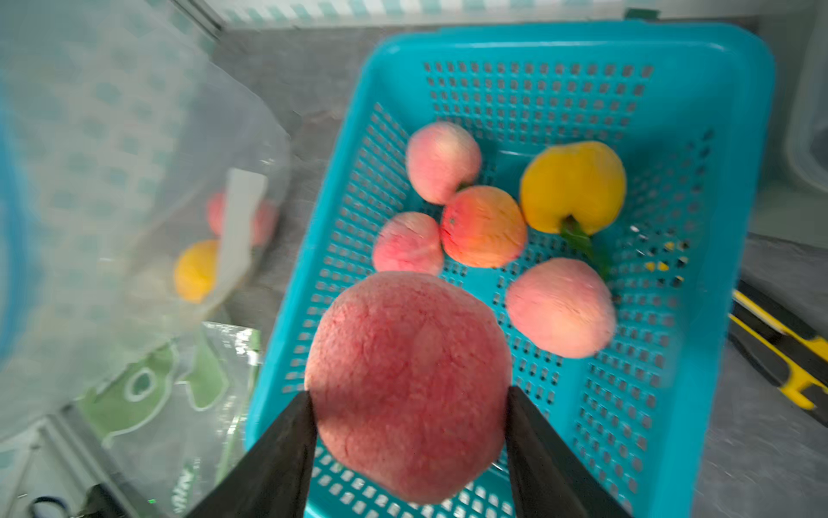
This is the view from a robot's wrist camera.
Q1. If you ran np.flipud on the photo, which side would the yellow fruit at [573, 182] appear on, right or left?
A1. right

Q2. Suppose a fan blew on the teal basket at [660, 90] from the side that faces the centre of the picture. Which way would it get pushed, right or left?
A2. right

